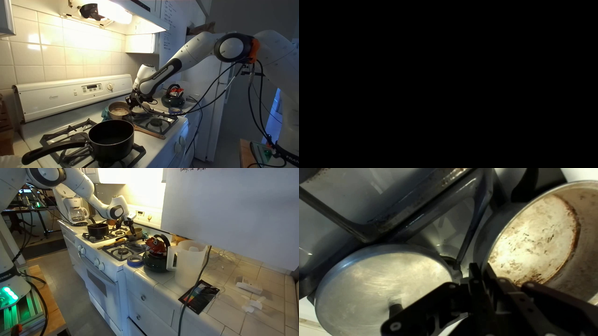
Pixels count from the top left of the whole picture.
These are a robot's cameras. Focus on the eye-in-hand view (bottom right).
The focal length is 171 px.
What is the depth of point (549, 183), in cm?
14.0
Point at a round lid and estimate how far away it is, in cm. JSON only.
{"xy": [381, 282], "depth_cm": 17.9}
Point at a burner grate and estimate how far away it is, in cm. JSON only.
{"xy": [406, 210], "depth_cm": 16.6}
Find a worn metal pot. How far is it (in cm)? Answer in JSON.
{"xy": [542, 238], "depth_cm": 21.8}
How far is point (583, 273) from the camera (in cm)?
21.7
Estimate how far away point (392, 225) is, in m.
0.171
